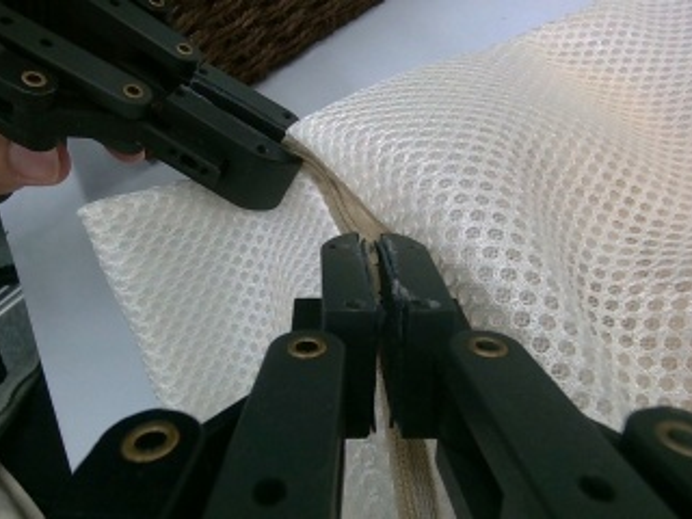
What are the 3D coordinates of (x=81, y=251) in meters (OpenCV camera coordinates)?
(-0.152, -0.004, 0.267)

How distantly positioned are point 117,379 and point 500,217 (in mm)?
195

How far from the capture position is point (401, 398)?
8.0 centimetres

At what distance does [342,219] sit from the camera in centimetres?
13.5

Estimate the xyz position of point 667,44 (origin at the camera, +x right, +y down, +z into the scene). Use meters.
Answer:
(0.125, -0.084, 0.182)

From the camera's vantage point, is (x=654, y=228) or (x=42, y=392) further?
(x=42, y=392)

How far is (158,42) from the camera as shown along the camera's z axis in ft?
0.448

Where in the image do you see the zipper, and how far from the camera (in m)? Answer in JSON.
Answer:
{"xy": [344, 204], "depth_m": 0.134}

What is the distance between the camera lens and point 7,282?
1223 mm

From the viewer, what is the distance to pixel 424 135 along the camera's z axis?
12.2 cm

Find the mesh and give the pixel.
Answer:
(578, 217)

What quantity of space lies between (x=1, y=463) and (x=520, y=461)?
340 millimetres

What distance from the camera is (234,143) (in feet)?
0.459

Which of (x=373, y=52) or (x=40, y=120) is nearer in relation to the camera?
(x=40, y=120)

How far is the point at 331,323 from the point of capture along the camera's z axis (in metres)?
0.078

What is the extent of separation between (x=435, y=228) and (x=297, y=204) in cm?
6.0

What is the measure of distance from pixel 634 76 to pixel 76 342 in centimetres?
27.8

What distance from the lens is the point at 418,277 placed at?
88 millimetres

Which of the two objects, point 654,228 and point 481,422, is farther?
point 654,228
